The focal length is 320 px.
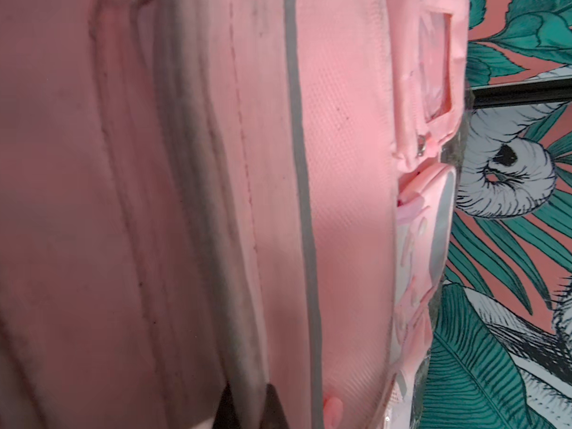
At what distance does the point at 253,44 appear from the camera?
0.07 m

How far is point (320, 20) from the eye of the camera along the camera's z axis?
0.317 ft

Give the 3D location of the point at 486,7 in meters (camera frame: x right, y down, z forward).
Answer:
(0.283, -0.277, 0.498)

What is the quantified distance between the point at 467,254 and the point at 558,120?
0.28m

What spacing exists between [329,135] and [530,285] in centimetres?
70.5

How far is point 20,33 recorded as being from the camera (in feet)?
0.18

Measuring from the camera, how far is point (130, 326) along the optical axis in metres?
0.08

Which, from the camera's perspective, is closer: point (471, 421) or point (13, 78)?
point (13, 78)

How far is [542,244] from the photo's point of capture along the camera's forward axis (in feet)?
2.12

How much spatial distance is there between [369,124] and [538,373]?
710 mm

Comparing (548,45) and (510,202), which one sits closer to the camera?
(548,45)

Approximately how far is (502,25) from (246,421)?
0.65 metres

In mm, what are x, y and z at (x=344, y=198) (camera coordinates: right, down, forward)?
(21, -6, 123)

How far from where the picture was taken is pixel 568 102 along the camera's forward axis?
0.66 metres

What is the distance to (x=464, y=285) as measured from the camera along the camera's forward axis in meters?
0.70

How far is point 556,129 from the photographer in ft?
2.16

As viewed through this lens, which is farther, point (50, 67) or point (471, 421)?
point (471, 421)

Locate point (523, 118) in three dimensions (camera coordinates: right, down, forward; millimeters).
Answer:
(463, -176, 691)

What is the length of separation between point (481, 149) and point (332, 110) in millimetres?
734

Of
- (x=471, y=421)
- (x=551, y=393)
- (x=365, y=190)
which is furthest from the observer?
(x=471, y=421)

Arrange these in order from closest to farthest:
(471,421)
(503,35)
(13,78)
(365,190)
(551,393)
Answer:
(13,78) → (365,190) → (503,35) → (551,393) → (471,421)

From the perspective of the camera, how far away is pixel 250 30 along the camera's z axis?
69mm

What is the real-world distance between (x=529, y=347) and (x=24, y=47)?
801mm
